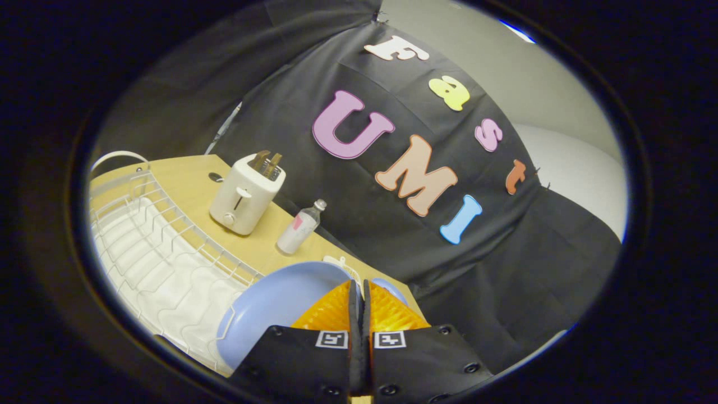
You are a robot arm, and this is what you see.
Question: distance from camera to the white toaster?
Answer: around 33.5 cm

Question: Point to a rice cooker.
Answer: no rice cooker in this image

